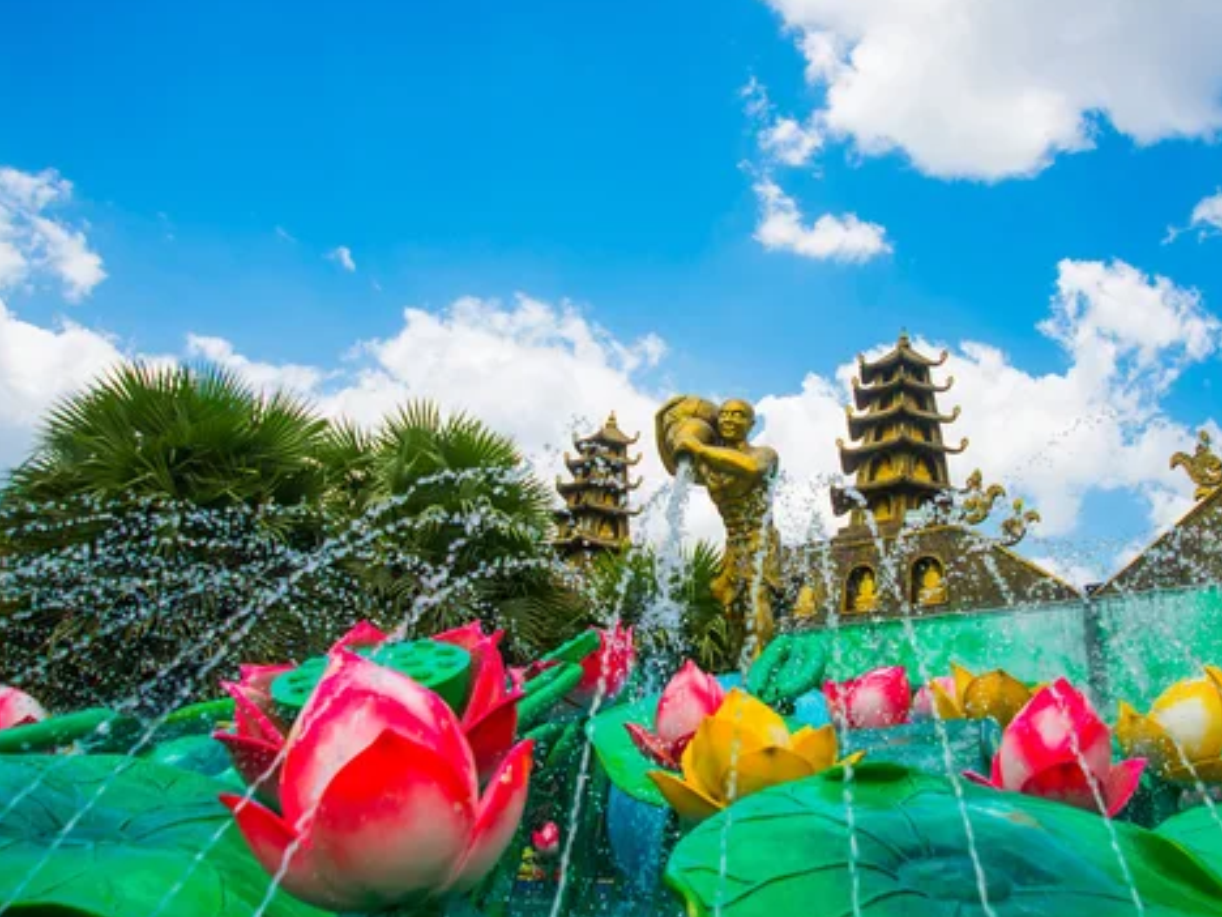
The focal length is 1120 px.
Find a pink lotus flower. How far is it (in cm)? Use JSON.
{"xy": [382, 798], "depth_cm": 220.4}
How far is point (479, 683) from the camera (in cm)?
249.6
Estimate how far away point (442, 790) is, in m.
2.231
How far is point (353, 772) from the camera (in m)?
2.193
